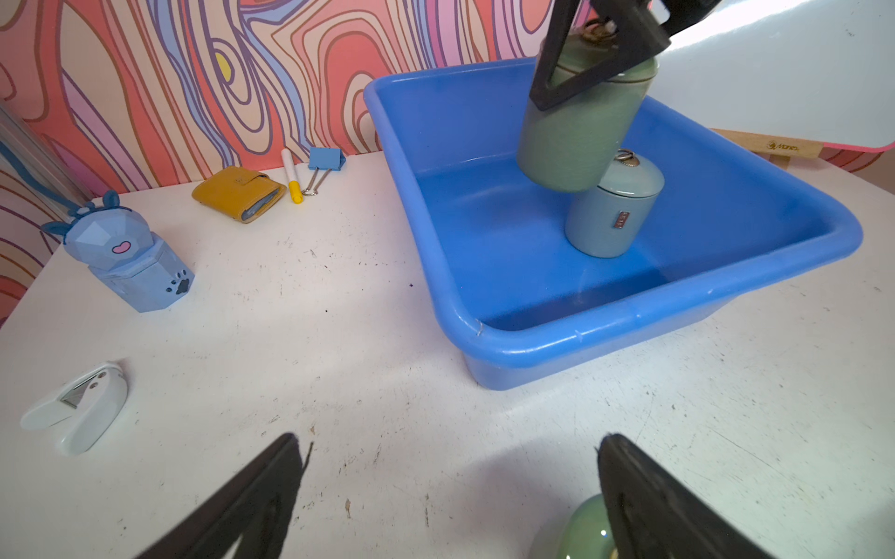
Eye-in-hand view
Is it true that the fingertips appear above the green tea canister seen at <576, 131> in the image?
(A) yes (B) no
(B)
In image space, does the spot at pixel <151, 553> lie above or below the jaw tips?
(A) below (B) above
(A)
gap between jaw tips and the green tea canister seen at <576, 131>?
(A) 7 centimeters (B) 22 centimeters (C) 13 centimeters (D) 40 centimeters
(B)
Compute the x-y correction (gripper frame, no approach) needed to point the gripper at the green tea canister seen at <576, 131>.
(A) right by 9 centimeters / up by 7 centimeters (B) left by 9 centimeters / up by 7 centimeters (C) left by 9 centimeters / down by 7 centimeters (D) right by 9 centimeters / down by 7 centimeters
(A)
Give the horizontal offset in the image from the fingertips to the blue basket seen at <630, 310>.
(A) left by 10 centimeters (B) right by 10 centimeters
(B)
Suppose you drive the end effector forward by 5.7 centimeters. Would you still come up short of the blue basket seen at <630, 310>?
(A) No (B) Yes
(B)
